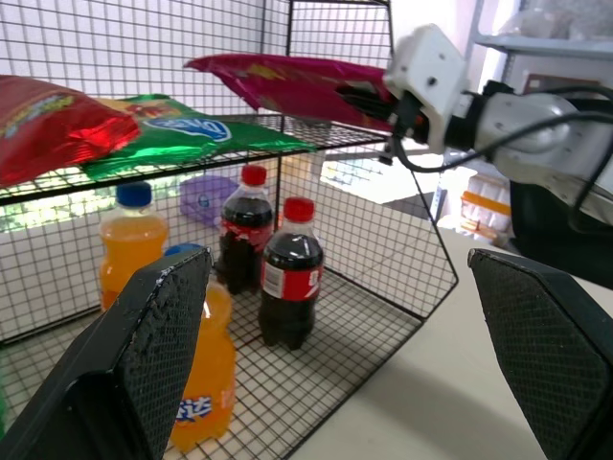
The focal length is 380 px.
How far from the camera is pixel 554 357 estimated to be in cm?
6.8

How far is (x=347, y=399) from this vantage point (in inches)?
13.05

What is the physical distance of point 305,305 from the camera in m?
0.366

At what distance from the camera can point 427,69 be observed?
25.4cm

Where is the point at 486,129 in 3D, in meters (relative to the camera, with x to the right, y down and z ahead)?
(0.133, -0.076, 0.279)

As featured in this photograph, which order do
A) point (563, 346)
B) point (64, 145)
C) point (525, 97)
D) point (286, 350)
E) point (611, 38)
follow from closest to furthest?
point (563, 346), point (64, 145), point (525, 97), point (286, 350), point (611, 38)

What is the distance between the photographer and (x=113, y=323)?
6.2 cm

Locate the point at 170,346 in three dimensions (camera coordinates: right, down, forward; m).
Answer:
(-0.027, 0.023, 0.074)

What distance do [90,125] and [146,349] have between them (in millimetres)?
147

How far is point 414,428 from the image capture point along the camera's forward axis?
31.2 centimetres

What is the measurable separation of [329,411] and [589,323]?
11.51 inches

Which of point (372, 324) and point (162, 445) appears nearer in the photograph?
point (162, 445)

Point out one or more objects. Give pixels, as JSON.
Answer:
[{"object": "magenta-pink snack bag", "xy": [287, 84]}]

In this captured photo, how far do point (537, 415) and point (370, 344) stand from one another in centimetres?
33.9

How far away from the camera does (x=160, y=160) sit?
0.647 ft

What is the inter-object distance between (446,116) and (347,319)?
252 mm

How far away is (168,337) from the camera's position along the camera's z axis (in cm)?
7.3

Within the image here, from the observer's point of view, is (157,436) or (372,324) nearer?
(157,436)
